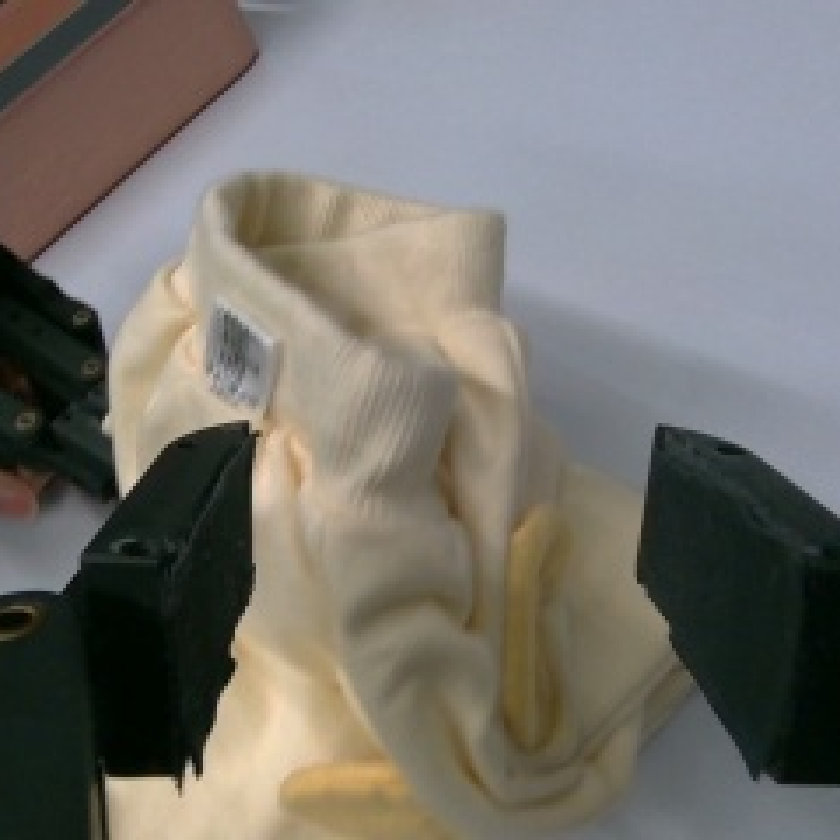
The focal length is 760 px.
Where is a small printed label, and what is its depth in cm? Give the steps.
Pixel: (236, 344)
Edge pixels: (241, 316), (241, 404)
Span in pixels = 404 - 316 = 88 px
Physical span ≈ 1.8 cm
Distance = focal length · physical span / span in pixels = 760 · 1.8 / 88 = 15.5 cm
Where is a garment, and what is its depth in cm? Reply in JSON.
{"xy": [460, 680], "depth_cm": 13.1}
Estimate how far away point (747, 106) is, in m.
0.28
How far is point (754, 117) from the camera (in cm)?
27.6
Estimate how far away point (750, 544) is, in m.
0.08
